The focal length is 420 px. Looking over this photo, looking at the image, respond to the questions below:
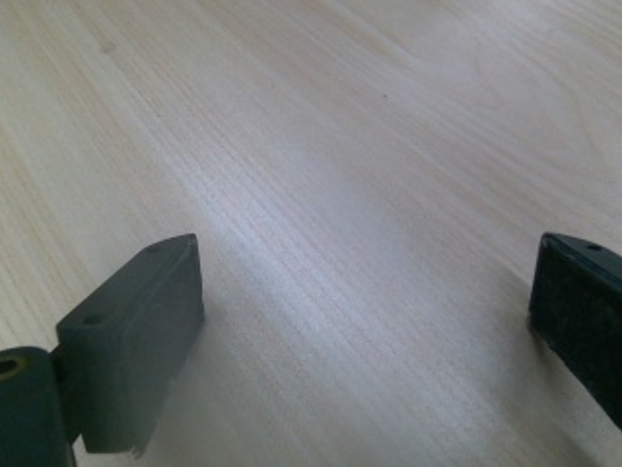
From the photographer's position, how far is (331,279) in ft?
0.353

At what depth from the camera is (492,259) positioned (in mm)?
108

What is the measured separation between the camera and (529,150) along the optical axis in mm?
124

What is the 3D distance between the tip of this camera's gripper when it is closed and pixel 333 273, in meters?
0.009

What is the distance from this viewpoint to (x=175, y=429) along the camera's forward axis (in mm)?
93

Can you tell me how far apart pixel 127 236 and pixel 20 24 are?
110 mm

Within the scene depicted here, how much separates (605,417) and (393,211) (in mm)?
68

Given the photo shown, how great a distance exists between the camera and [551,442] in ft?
0.286

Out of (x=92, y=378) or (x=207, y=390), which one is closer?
(x=92, y=378)

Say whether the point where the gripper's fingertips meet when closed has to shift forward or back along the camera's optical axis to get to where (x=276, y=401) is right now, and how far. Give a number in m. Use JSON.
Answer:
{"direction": "back", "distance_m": 0.018}

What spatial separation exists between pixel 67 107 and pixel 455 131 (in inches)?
4.94

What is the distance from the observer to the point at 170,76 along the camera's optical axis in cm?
14.6

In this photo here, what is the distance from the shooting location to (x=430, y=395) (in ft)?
0.305

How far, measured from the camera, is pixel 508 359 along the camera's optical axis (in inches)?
3.77

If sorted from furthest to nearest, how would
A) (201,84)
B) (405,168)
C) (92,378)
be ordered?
(201,84) > (405,168) > (92,378)

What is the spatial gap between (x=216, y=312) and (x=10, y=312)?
51 mm

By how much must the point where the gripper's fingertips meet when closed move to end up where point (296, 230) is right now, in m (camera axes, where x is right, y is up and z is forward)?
(-0.018, 0.009, 0.003)

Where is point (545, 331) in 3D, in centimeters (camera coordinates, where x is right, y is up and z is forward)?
(5.3, -2.2, 9.2)

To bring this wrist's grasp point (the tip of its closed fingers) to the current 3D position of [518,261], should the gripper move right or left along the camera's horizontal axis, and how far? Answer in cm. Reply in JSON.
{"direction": "right", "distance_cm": 4.0}

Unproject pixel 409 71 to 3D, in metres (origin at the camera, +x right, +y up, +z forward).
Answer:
(0.034, 0.055, 0.142)

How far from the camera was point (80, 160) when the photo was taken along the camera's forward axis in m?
0.130

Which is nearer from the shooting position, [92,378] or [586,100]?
[92,378]

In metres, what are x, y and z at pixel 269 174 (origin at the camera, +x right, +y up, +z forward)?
(-0.012, 0.017, 0.124)

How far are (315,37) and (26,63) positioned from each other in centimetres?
10.3

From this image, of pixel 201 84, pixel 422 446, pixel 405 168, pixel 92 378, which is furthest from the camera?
pixel 201 84

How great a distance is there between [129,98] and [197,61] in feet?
0.087

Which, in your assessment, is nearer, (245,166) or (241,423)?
(241,423)
